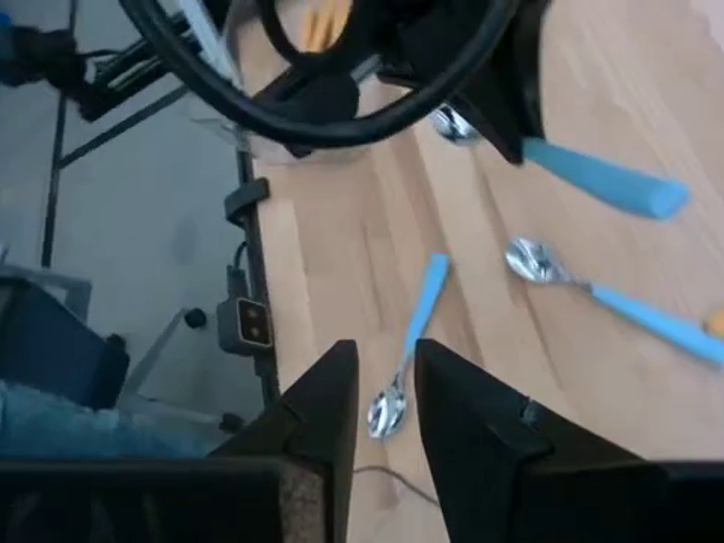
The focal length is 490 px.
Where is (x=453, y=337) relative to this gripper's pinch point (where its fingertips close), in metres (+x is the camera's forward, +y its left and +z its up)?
(0.285, -0.068, -0.033)

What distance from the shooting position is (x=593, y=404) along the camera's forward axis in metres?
0.34

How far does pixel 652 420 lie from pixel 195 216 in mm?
1703

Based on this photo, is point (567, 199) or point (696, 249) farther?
point (567, 199)

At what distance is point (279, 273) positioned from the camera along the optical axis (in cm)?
48.9

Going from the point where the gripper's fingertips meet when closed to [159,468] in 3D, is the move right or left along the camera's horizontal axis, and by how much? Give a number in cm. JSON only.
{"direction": "left", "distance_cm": 1.9}

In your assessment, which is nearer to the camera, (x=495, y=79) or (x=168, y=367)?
(x=495, y=79)

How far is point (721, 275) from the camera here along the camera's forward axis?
33.1cm

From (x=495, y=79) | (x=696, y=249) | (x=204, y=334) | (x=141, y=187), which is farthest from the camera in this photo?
(x=141, y=187)

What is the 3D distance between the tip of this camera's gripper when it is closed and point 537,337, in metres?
0.29

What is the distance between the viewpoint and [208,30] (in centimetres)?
57.9

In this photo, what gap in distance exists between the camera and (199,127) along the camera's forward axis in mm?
1940

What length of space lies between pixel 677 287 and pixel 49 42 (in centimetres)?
77.7

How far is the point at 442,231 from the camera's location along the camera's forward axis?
42.6 cm

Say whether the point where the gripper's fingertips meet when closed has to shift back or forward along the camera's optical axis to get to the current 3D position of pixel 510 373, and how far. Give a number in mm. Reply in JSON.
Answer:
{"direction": "forward", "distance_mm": 259}

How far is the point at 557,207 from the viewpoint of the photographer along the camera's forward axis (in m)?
0.39

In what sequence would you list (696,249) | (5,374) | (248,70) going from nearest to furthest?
(696,249) → (248,70) → (5,374)

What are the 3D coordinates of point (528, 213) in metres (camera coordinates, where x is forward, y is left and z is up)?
(0.398, -0.133, 0.047)

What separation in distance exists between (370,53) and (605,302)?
25.8 centimetres

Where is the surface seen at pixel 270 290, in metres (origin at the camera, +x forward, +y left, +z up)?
(0.488, 0.093, -0.019)

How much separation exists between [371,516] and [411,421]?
80 mm

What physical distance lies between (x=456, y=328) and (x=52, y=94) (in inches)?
121.65

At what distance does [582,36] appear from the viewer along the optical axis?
1.394ft

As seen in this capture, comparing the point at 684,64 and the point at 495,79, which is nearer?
the point at 495,79

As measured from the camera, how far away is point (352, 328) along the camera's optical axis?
436 mm

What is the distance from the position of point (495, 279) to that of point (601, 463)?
0.35 metres

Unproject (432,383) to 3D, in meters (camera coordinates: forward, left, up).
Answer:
(0.091, -0.013, -0.021)
